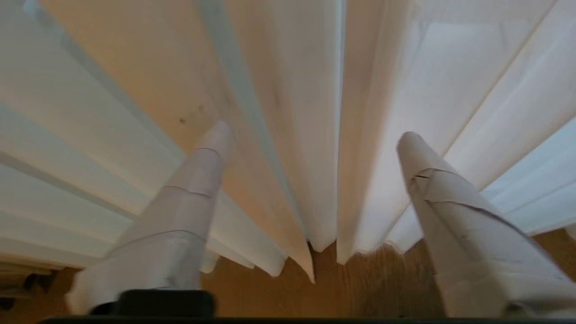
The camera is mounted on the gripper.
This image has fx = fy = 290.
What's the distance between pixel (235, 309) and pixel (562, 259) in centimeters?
That's roughly 128.8 centimetres.

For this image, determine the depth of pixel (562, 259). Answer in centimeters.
I'd say 109.1 centimetres.

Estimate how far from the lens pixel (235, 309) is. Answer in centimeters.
The camera is 120.5 centimetres from pixel (235, 309).

